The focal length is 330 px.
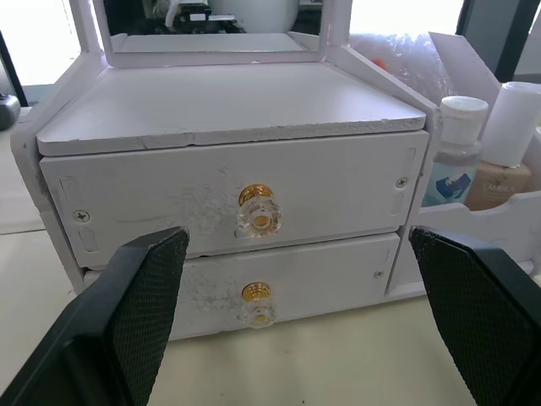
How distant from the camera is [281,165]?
0.132m

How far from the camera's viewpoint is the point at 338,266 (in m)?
0.168

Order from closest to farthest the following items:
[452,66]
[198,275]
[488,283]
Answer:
[488,283] → [198,275] → [452,66]

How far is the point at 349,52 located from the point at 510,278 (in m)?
0.177

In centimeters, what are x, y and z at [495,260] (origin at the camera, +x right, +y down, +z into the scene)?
(4.9, 1.3, 7.0)

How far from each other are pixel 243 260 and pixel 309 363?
0.223 ft

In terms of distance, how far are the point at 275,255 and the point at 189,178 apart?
55 millimetres

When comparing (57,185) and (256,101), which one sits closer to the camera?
(57,185)

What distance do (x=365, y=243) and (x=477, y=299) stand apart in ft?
0.305

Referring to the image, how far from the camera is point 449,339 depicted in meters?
0.080

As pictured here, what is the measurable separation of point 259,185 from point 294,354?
97 millimetres

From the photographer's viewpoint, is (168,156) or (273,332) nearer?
(168,156)

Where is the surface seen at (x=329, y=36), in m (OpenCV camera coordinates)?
(0.041, -0.111, 0.222)

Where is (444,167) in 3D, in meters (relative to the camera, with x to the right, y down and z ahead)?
(0.096, -0.019, 0.180)

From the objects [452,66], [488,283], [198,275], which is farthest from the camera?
[452,66]

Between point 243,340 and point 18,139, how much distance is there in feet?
0.455

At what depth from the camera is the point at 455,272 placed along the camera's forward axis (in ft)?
0.253

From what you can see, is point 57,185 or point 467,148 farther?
point 467,148

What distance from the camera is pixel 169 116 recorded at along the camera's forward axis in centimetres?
13.7

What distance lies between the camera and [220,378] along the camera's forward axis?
163 mm

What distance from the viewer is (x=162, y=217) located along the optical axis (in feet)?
0.432

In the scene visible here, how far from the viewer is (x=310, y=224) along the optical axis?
0.149 m

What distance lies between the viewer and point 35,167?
0.116 meters
